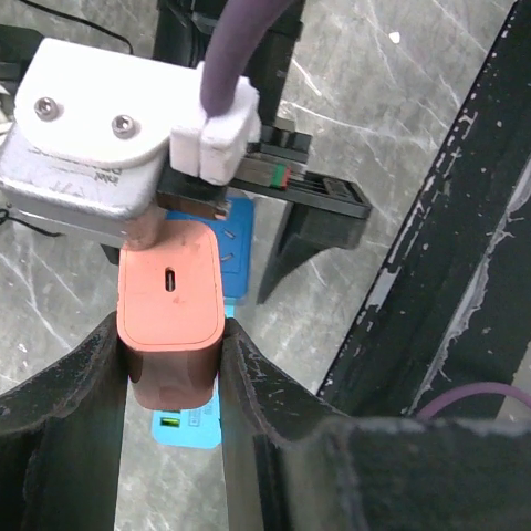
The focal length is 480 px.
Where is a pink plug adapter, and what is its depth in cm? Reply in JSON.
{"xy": [169, 306], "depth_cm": 12.4}
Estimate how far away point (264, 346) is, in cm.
35.8
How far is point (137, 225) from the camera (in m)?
0.117
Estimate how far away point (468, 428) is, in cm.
3.4
